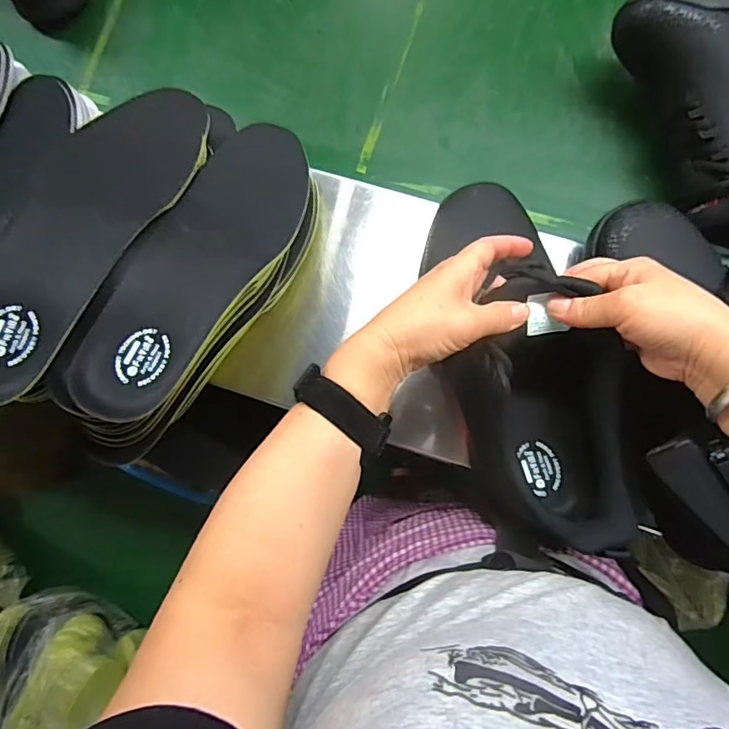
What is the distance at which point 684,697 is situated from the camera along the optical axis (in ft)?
0.71

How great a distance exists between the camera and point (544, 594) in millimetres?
276

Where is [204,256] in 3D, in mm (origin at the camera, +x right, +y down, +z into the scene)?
(-124, -84, 387)

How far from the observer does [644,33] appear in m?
0.42

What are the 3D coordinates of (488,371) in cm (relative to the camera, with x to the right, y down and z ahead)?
(8.4, 0.5, 33.8)

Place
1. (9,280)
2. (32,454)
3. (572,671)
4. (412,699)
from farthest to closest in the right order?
1. (32,454)
2. (9,280)
3. (572,671)
4. (412,699)

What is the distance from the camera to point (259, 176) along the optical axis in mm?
428

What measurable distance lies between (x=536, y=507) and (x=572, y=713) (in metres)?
0.15

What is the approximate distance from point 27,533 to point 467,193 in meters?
1.29

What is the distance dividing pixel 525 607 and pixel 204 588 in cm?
16.6

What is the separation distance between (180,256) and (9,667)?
3.714 feet

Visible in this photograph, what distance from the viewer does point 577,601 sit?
27.3cm

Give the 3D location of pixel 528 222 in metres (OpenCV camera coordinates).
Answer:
(0.143, -0.124, 0.435)

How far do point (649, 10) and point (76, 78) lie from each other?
578 mm

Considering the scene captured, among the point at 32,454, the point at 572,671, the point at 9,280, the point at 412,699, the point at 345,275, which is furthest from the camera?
the point at 32,454

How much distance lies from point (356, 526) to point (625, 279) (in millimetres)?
365

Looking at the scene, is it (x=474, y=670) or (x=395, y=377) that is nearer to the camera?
(x=474, y=670)

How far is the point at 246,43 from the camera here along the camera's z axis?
552 mm

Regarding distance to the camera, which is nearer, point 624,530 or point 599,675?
point 599,675

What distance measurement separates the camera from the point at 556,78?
510 mm

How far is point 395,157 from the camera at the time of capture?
20.59 inches

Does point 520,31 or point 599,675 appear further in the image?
point 520,31

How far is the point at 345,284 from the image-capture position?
1.613 ft
